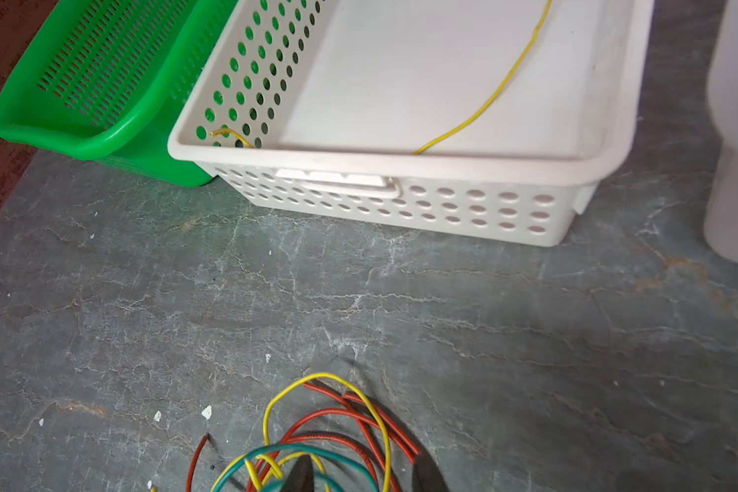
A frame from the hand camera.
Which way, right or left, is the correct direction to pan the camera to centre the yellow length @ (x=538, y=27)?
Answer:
right
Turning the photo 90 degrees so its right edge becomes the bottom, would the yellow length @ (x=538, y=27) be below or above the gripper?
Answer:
below
